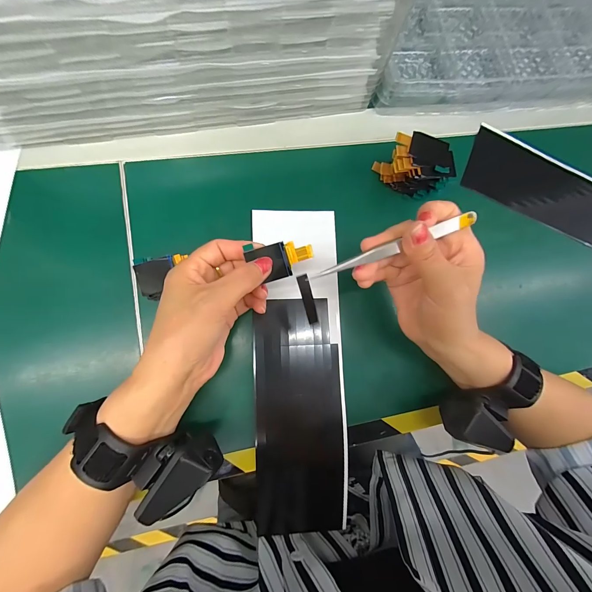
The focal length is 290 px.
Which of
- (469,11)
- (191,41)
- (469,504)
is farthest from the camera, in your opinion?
(469,11)

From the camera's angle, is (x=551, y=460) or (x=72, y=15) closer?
(x=72, y=15)

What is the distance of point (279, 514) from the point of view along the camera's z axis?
293 mm

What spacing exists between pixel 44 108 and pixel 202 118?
0.410 ft

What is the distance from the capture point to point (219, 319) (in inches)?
7.60

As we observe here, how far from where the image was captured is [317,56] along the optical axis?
0.249 meters

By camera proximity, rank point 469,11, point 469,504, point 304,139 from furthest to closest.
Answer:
point 469,11 → point 304,139 → point 469,504

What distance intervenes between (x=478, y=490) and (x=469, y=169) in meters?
0.597

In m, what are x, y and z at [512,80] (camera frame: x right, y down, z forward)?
(0.243, -0.242, 0.323)

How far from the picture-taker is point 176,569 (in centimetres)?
22.0

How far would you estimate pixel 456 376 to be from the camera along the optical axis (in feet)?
0.841

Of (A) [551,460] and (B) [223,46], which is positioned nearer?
(B) [223,46]

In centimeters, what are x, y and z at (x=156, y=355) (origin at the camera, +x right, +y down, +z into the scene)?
(-8.9, 3.7, 18.3)

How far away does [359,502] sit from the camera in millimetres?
362

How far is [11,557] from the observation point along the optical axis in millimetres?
178

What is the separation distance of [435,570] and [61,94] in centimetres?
46.2

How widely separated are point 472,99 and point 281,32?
0.238m

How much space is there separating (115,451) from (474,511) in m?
0.271

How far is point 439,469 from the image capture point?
0.283 meters

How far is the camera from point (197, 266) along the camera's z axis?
0.211 meters

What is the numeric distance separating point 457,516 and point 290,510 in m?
0.156

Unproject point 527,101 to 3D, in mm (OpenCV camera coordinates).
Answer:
(274, -231, 341)

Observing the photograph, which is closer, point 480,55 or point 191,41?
point 191,41
